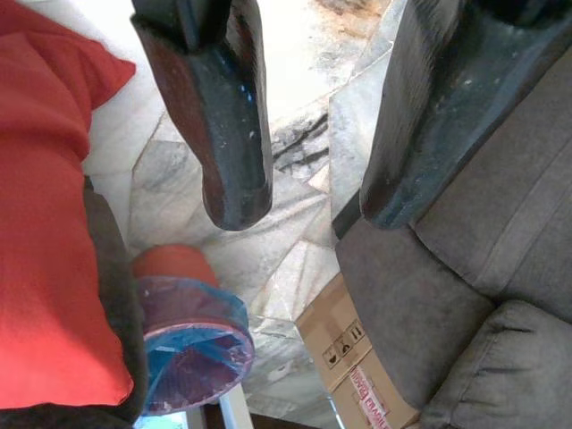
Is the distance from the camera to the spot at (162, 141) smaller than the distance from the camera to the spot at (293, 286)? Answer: yes
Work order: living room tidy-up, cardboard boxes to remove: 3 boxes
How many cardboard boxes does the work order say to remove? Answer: 3 boxes
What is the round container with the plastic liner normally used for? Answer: It is normally used for holding trash.
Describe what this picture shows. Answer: Two dark gripper fingers reach over a marble-patterned floor, with a lined bin, a cardboard box, grey sofa cushions and a red cushion or cloth around them.
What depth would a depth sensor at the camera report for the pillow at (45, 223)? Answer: 259 mm
